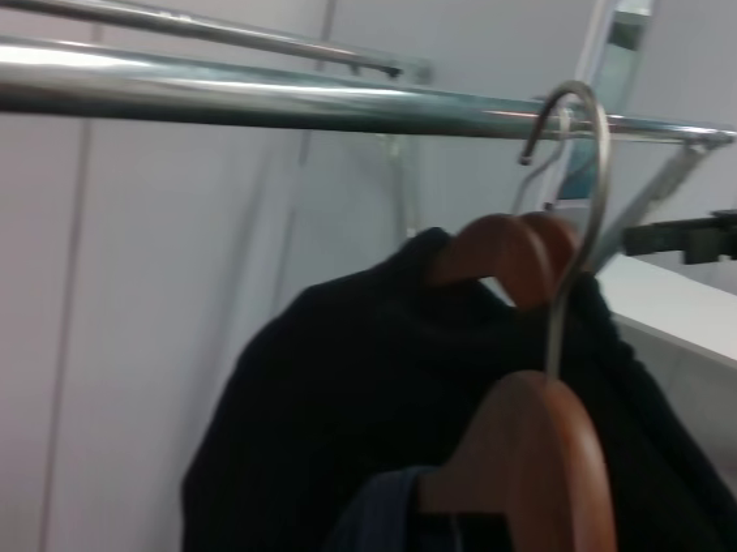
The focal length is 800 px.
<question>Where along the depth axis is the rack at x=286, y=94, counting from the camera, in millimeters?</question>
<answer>346mm</answer>
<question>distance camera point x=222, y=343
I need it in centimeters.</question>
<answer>132.1cm</answer>
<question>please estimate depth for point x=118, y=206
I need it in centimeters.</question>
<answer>104.8cm</answer>
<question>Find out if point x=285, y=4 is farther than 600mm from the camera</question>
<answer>yes</answer>
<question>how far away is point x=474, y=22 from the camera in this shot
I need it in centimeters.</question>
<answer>110.2cm</answer>
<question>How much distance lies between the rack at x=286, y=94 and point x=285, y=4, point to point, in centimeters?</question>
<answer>87.2cm</answer>
